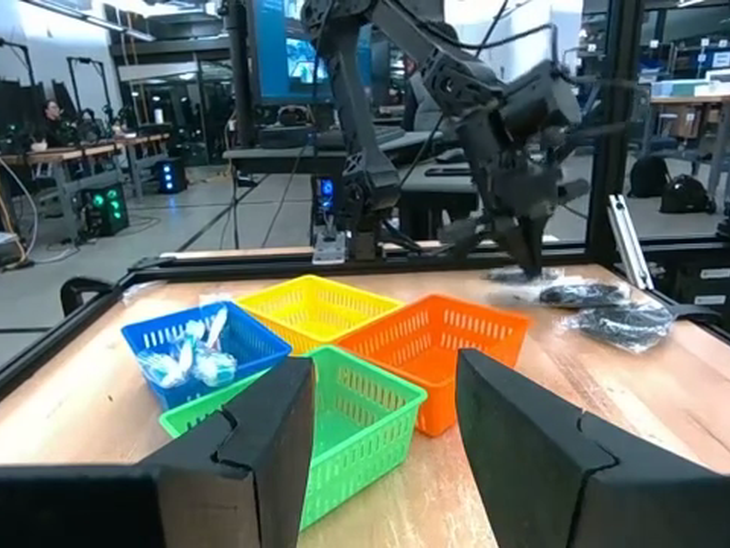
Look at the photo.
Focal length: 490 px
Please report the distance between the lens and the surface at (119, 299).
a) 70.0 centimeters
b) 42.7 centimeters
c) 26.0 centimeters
a
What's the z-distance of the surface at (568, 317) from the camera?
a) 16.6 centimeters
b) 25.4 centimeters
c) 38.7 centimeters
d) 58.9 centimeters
d
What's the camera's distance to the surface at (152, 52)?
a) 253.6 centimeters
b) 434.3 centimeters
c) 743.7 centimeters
b
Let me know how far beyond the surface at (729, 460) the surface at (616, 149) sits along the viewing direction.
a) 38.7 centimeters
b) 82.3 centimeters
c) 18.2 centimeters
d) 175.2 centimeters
a
